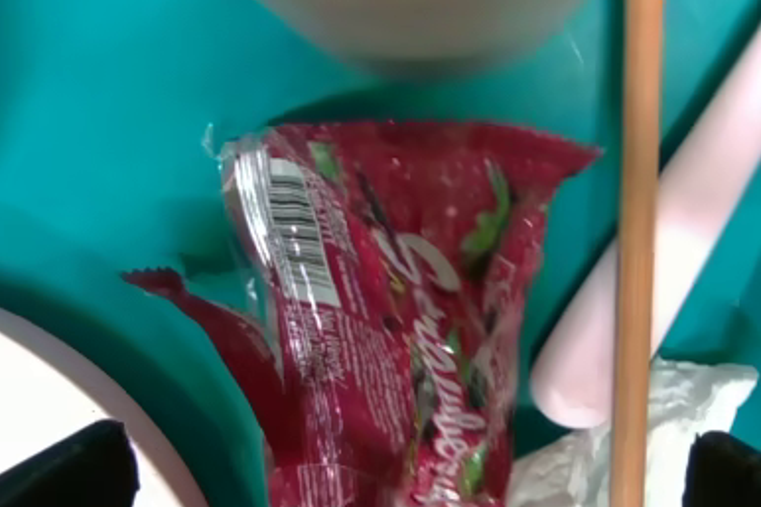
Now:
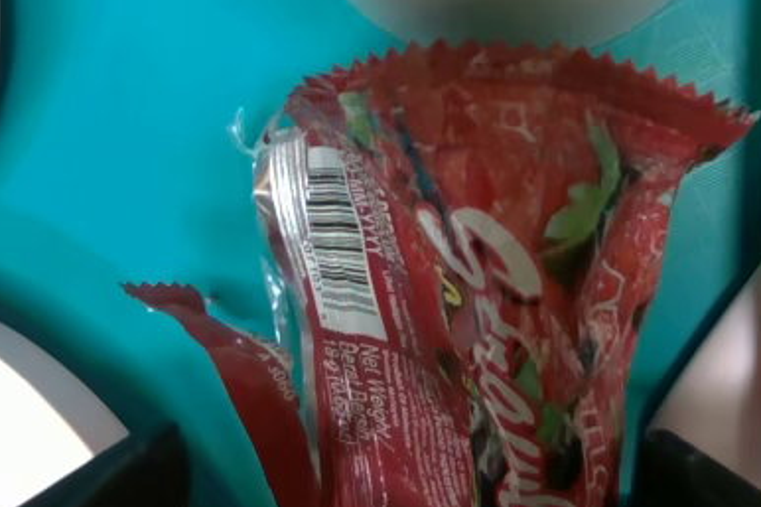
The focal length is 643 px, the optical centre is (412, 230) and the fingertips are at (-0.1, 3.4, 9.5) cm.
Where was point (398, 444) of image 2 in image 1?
[350, 383]
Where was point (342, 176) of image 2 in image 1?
[301, 184]
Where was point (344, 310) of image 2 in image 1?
[303, 284]
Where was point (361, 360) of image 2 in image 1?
[319, 321]
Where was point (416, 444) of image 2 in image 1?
[366, 383]
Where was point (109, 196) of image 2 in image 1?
[88, 193]
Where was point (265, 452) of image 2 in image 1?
[253, 400]
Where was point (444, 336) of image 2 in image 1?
[388, 306]
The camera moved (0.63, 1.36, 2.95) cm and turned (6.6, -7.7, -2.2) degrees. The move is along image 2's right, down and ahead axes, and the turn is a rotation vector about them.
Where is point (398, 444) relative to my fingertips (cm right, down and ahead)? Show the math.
In image 1: (350, 383)
Lens distortion: small
With the camera's turn undone = (350, 383) rotated by (-6.6, 7.7, 2.2) degrees = (429, 462)
Disparity in x = 429 − 398 = 31 px
Pixels from centre = 429 − 412 = 17 px
Depth = (focal length × move right − pixels from centre × move ahead) ÷ disparity = (643 × 0.63 − 17 × 2.95) ÷ 31 = (405.09 − 50.15) ÷ 31 = 354.94 ÷ 31 = 11.4 cm
Right of the camera = (x − centre x) × depth ÷ focal length = (398 − 412) × 11.4 ÷ 643 = -0.2 cm
Down from the camera = (y − centre y) × depth ÷ focal length = (444 − 230) × 11.4 ÷ 643 = 3.8 cm
Offset = (right, down, depth) − fingertips = (-0.2, 3.8, 11.4) − (-0.1, 3.4, 9.5) = (-0.1, 0.4, 1.9) cm
Between the fingers? no
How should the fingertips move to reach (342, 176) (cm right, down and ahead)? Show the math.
In image 1: (301, 184)
Lens distortion: small
With the camera's turn undone = (301, 184) rotated by (-6.6, 7.7, 2.2) degrees = (389, 256)
Disparity in y = 256 − 176 = 80 px
Pixels from centre = 256 − 230 = 26 px
Depth = (focal length × move down − pixels from centre × move ahead) ÷ disparity = (643 × 1.36 − 26 × 2.95) ÷ 80 = (874.48 − 76.7) ÷ 80 = 797.78 ÷ 80 = 10.0 cm
Right of the camera = (x − centre x) × depth ÷ focal length = (342 − 412) × 10.0 ÷ 643 = -1.1 cm
Down from the camera = (y − centre y) × depth ÷ focal length = (176 − 230) × 10.0 ÷ 643 = -0.8 cm
Offset = (right, down, depth) − fingertips = (-1.1, -0.8, 10.0) − (-0.1, 3.4, 9.5) = (-1.0, -4.2, 0.5) cm
Between the fingers? no
